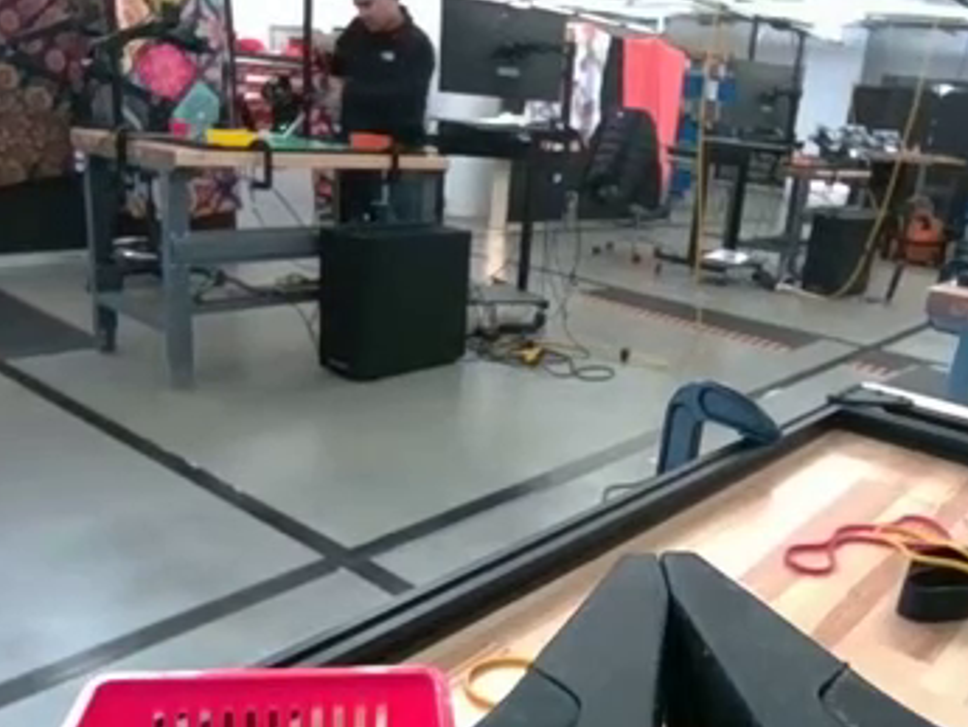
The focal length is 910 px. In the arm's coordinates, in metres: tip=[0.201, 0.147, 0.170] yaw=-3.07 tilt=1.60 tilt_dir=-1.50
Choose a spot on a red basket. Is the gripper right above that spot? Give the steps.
Red basket: pixel (242, 722)
Where the gripper would land: below the picture
Offset right in the picture ≈ -0.110 m
Offset up in the picture ≈ 0.148 m
Picture right, in the arm's axes = (cos(yaw), sin(yaw)) = (cos(-3.07), sin(-3.07)) = (-0.997, -0.072)
Picture up, in the arm's axes = (-sin(yaw), cos(yaw)) = (0.072, -0.997)
Move = offset right * picture right + offset up * picture up = -0.110 * (-0.997, -0.072) + 0.148 * (0.072, -0.997) = (0.120, -0.140) m
New position = tip + move = (0.201, 0.147) + (0.120, -0.140) = (0.321, 0.007) m
Distance to move = sqrt(0.120^2 + (-0.140)^2) = 0.184 m
Lined up (within 0.02 m)? 0.184 >= 0.02, so no
